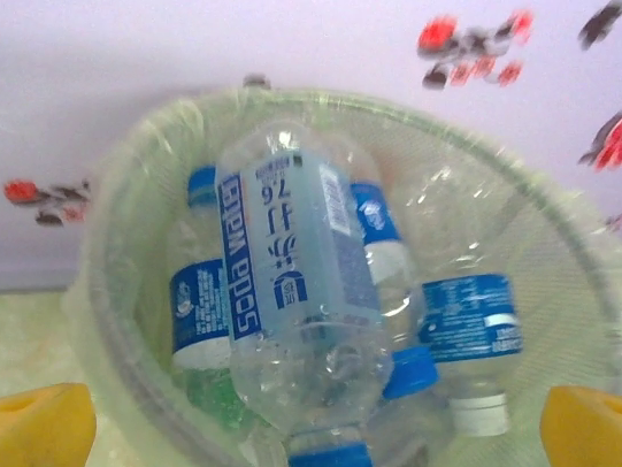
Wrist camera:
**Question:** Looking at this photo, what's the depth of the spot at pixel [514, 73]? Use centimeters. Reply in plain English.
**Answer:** The range from the camera to the spot at pixel [514, 73] is 44.0 centimetres.

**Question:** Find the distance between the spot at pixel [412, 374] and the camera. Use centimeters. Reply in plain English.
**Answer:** Measured from the camera, the spot at pixel [412, 374] is 22.0 centimetres away.

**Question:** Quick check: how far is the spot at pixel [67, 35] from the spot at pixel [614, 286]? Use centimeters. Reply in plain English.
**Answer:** The distance separating the spot at pixel [67, 35] and the spot at pixel [614, 286] is roughly 39.4 centimetres.

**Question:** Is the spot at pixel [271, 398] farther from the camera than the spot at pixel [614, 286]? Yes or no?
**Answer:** No

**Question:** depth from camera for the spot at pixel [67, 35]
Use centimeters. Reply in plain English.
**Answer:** From the lens, the spot at pixel [67, 35] is about 33.2 centimetres away.

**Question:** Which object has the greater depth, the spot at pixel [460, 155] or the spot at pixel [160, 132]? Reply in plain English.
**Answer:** Between the spot at pixel [460, 155] and the spot at pixel [160, 132], the object deeper in the scene is the spot at pixel [460, 155].

